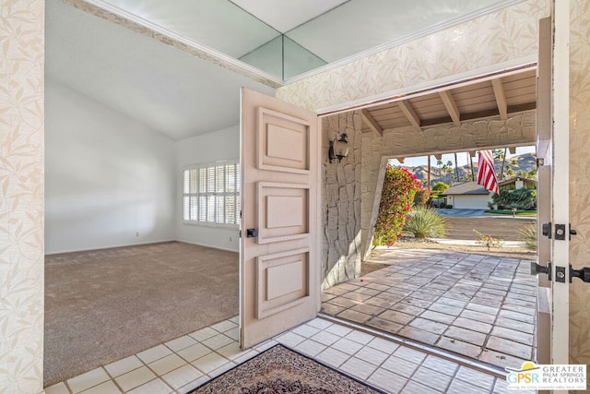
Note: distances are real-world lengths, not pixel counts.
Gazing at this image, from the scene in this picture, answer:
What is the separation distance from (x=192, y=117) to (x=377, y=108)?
4.21m

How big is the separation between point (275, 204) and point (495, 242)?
734 centimetres

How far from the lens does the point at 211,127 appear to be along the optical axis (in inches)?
281

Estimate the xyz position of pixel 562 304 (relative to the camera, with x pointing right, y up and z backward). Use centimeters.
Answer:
(88, -35, -95)

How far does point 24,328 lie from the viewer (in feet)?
5.24

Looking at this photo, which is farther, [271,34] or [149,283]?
[149,283]

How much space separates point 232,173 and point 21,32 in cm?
532

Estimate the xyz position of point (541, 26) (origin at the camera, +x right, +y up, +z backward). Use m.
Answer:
(1.23, 0.85, -1.44)

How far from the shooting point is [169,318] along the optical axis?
2.96 meters

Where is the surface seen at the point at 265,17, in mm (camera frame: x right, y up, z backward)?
(-297, 1839, -2947)

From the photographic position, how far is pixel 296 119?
2693mm

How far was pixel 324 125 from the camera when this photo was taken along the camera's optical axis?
384 centimetres

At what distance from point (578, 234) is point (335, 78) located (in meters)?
2.17

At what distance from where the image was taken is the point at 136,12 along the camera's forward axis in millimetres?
2168

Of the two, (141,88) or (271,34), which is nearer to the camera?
(271,34)

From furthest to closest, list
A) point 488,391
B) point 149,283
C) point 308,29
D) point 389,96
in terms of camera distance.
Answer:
point 149,283, point 308,29, point 389,96, point 488,391

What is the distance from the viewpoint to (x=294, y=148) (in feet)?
8.92

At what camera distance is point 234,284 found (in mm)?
4148

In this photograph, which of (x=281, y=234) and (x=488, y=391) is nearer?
(x=488, y=391)

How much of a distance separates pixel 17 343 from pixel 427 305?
351cm

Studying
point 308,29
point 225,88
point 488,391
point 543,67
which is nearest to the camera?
point 543,67

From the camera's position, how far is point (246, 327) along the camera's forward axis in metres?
2.33

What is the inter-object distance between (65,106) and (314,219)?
674cm
